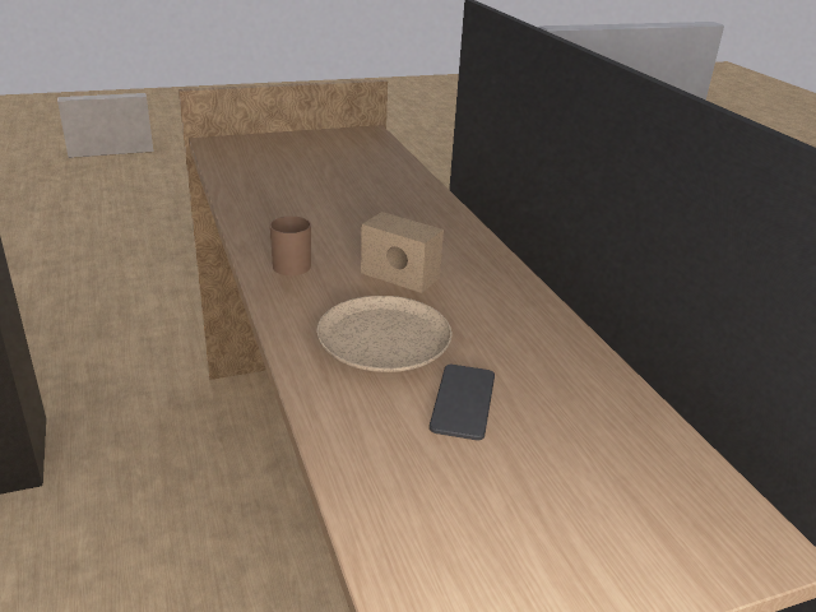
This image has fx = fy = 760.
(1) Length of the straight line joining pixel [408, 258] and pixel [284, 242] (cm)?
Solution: 21.7
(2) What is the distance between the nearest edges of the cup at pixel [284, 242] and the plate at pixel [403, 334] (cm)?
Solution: 14.9
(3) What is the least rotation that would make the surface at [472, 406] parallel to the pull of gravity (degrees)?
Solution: 90
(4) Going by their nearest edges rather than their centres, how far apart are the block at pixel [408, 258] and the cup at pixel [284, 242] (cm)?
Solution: 9.1
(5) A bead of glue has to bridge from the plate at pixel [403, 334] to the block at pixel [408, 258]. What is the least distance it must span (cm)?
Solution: 6.0
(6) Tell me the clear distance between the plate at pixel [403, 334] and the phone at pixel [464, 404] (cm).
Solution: 1.6
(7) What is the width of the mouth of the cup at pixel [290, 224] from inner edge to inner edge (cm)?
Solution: 6.8
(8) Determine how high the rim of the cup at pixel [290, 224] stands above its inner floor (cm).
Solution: 8.1
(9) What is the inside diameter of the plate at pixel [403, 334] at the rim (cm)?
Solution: 20.4
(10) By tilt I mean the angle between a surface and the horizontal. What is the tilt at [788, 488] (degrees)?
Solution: 90
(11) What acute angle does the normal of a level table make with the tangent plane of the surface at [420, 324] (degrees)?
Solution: 88
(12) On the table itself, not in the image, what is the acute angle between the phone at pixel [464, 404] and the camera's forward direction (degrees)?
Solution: 9
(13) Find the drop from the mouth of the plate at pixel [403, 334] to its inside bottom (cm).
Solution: 1.6
